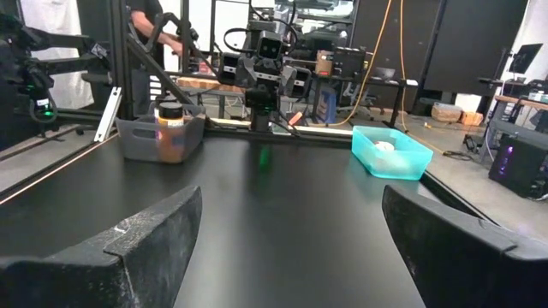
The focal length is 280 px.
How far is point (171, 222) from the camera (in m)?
0.08
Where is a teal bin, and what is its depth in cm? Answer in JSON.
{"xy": [400, 163], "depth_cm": 58.0}
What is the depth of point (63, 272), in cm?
4.2
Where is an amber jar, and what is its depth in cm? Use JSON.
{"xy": [169, 109], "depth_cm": 51.9}
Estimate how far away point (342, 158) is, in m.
0.69
